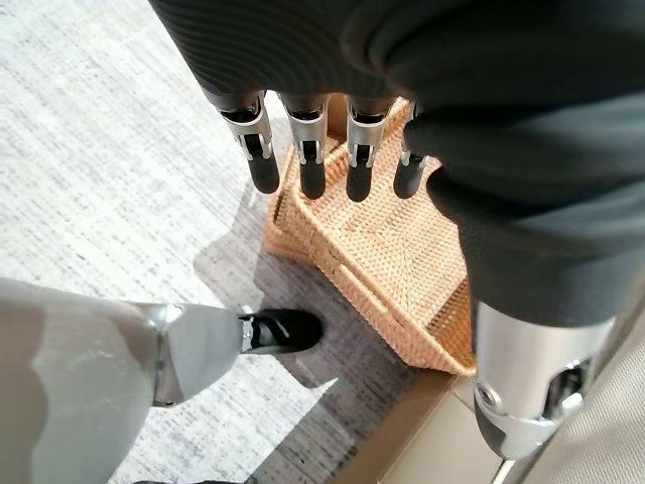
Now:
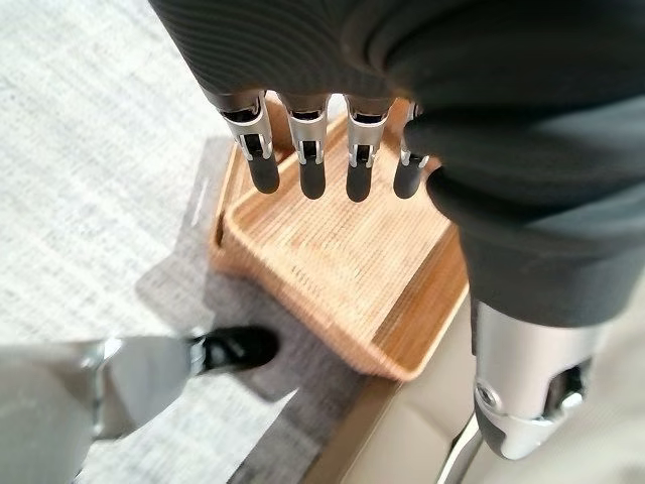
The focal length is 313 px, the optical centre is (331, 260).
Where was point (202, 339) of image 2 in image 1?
[251, 317]
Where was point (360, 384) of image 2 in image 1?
[402, 380]
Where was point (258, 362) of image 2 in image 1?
[302, 346]
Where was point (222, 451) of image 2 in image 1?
[262, 428]
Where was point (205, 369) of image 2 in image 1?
[252, 347]
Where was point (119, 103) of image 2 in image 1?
[190, 86]
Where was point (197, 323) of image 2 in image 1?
[247, 301]
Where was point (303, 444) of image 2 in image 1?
[341, 433]
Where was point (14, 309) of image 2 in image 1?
[85, 271]
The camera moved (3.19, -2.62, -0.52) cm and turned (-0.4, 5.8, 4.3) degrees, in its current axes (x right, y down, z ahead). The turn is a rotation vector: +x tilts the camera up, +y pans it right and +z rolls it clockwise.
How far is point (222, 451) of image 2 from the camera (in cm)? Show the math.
In image 1: (262, 428)
Lens distortion: small
With the camera's turn undone = (262, 428) rotated by (0.4, -5.8, -4.3) degrees = (241, 436)
Shift in x = 241 - 222 = 19 px
Pixels from centre = 241 - 331 = -90 px
Depth = (focal length · move right - pixels from centre · move ahead) / shift = (313 · 3.19 - (-90) · (-0.52)) / 19 = (998.47 - 46.8) / 19 = 951.67 / 19 = 50.1 cm
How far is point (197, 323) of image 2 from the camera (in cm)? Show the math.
In image 1: (247, 301)
Lens distortion: small
With the camera's turn undone = (247, 301) rotated by (0.4, -5.8, -4.3) degrees = (215, 308)
Shift in x = 215 - 197 = 18 px
Pixels from centre = 215 - 331 = -116 px
Depth = (focal length · move right - pixels from centre · move ahead) / shift = (313 · 3.19 - (-116) · (-0.52)) / 18 = (998.47 - 60.32) / 18 = 938.15 / 18 = 52.1 cm
